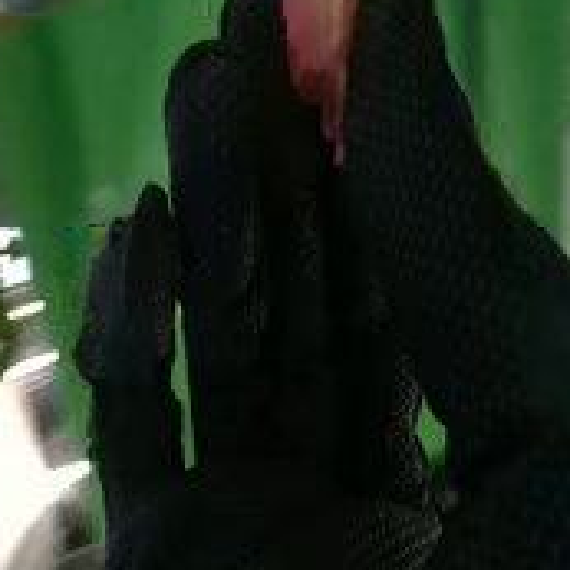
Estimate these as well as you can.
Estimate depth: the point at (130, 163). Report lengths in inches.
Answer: I'd say 47.7in.
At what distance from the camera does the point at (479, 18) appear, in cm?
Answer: About 123.6cm from the camera.
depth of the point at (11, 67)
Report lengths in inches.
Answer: 42.4in or so.
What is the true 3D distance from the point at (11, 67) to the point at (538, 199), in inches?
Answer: My estimate is 68.8in.
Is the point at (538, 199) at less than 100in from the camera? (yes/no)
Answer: yes
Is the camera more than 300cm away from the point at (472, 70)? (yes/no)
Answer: no
